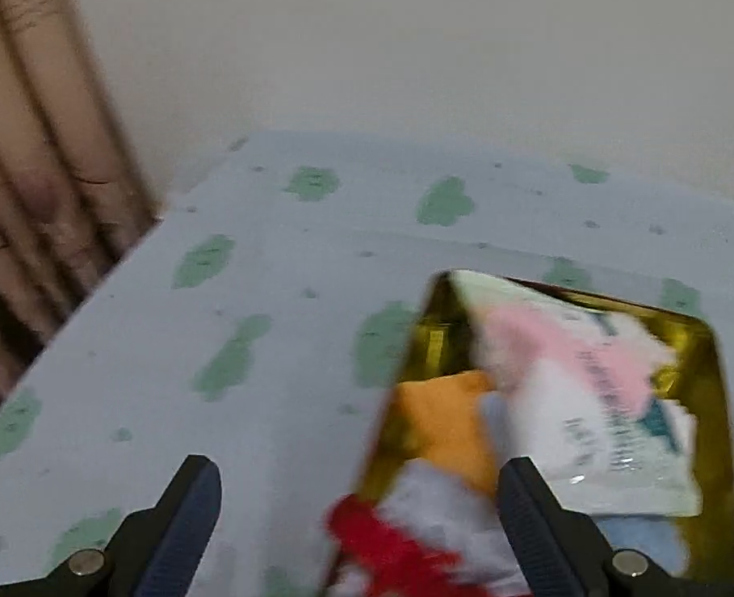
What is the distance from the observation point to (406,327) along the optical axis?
1.021ft

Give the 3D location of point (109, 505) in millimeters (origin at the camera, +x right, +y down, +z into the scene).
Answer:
(-143, 113, 234)

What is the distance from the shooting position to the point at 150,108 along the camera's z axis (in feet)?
1.863

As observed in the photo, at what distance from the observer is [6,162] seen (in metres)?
0.485

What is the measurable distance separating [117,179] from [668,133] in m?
0.671

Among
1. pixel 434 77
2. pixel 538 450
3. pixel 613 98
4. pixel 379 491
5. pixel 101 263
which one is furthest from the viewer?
pixel 101 263

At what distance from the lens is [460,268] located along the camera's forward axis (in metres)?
0.344

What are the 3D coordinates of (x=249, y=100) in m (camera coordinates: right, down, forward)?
(-0.128, -0.220, 0.512)

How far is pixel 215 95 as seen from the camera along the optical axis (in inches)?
20.52

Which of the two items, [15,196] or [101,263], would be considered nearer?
[15,196]

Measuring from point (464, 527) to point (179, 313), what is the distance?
0.252m

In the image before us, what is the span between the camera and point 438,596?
0.148 meters

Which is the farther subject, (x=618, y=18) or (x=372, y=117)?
(x=372, y=117)

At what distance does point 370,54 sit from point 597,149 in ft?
0.737

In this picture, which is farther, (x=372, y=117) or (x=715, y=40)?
(x=372, y=117)

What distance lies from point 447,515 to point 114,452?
0.202 m

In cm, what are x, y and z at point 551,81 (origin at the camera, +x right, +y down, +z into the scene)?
(15.8, -18.7, 38.0)

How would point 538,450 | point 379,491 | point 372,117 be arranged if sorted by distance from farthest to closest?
point 372,117 > point 379,491 > point 538,450

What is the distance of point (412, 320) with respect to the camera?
0.315m

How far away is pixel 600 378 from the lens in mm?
177

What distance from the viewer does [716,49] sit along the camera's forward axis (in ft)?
0.955

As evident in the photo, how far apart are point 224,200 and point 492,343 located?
0.310 meters

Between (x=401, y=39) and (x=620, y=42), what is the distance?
19.0cm
